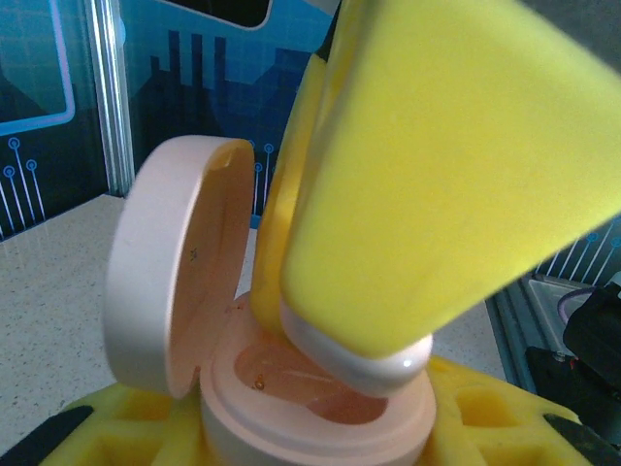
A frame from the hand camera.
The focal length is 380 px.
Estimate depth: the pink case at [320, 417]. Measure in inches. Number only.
2.0

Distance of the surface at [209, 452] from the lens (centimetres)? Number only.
5.4

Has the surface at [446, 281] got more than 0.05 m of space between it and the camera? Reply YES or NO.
NO

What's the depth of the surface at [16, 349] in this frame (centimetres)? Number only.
38.1

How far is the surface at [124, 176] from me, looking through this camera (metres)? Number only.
0.759

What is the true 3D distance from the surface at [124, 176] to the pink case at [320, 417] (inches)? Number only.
32.1

